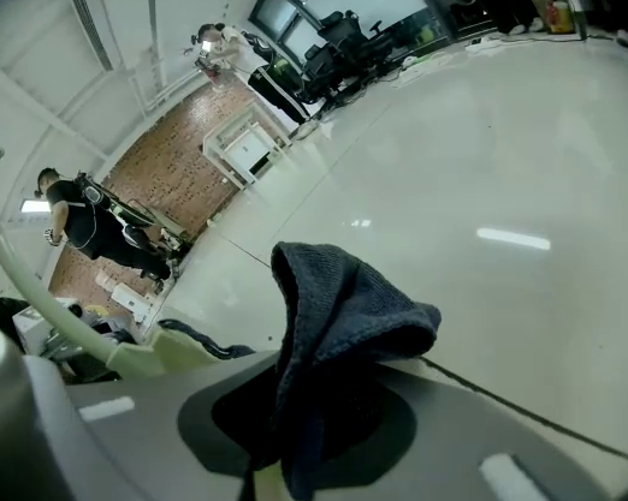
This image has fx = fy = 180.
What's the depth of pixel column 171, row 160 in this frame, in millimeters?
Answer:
2939
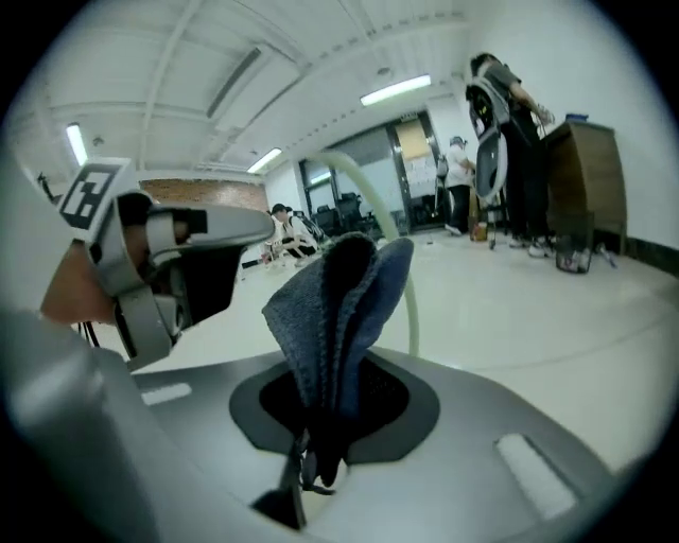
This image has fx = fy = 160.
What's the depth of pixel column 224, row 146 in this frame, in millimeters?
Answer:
2565
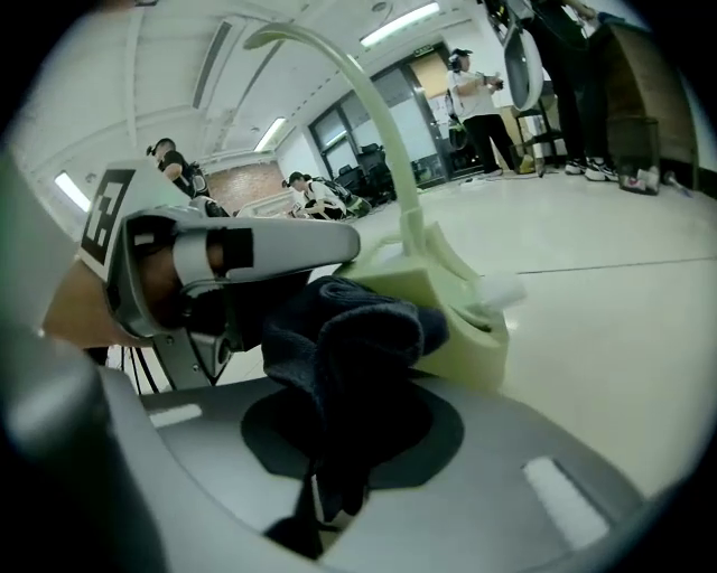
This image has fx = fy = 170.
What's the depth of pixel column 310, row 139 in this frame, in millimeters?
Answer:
3304
